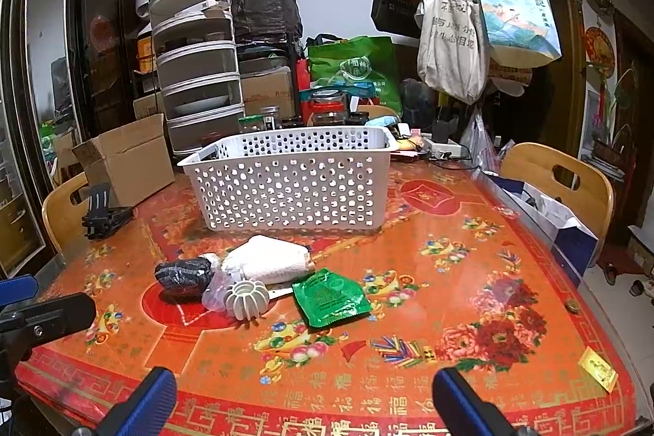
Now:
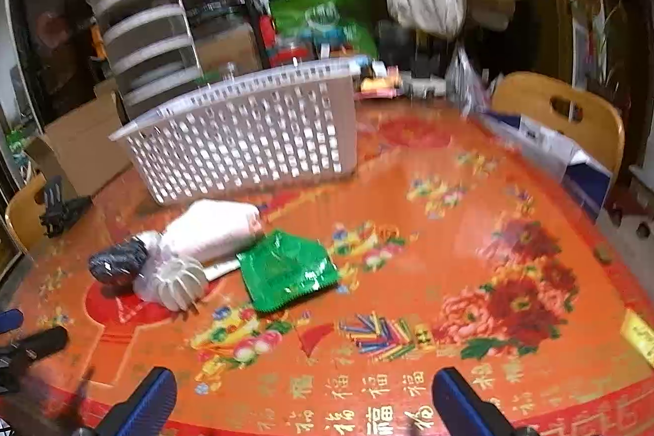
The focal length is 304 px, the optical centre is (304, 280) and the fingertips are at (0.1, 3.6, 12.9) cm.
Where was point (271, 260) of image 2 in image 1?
[321, 291]
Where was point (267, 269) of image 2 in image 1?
[318, 297]
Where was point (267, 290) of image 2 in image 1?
[317, 313]
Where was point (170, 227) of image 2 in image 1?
[232, 253]
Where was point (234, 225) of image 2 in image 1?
[293, 261]
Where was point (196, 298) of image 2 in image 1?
[258, 313]
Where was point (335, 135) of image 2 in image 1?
[372, 197]
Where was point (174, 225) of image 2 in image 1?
[235, 252]
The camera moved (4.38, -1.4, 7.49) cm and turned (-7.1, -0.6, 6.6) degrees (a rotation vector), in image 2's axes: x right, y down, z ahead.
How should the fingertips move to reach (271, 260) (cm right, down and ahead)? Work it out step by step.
Same point in image 1: (321, 291)
Lens distortion: small
Corrected for the turn = (321, 291) rotated by (7.1, 0.6, -6.6) degrees = (323, 251)
Shift in x = 323 - 271 = 52 px
Pixels from centre = 323 - 304 = 19 px
Depth = (focal length × move right - pixels from centre × move ahead) / shift = (304 × 4.38 - 19 × 7.49) / 52 = (1331.52 - 142.31) / 52 = 1189.21 / 52 = 22.9 cm
Right of the camera = (x - centre x) × depth / focal length = (271 - 304) × 22.9 / 304 = -2.5 cm
Down from the camera = (y - centre y) × depth / focal length = (260 - 280) × 22.9 / 304 = -1.5 cm
Offset = (right, down, depth) - fingertips = (-2.5, -1.5, 22.9) - (0.1, 3.6, 12.9) = (-2.6, -5.1, 10.0) cm
Is that point where the fingertips would close? no
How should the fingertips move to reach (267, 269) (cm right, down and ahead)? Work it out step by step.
Same point in image 1: (318, 297)
Lens distortion: small
Corrected for the turn = (318, 297) rotated by (7.1, 0.6, -6.6) degrees = (321, 257)
Shift in x = 321 - 267 = 54 px
Pixels from centre = 321 - 304 = 17 px
Depth = (focal length × move right - pixels from centre × move ahead) / shift = (304 × 4.38 - 17 × 7.49) / 54 = (1331.52 - 127.33) / 54 = 1204.19 / 54 = 22.3 cm
Right of the camera = (x - centre x) × depth / focal length = (267 - 304) × 22.3 / 304 = -2.7 cm
Down from the camera = (y - centre y) × depth / focal length = (269 - 280) × 22.3 / 304 = -0.8 cm
Offset = (right, down, depth) - fingertips = (-2.7, -0.8, 22.3) - (0.1, 3.6, 12.9) = (-2.8, -4.4, 9.4) cm
Is that point where the fingertips would close? no
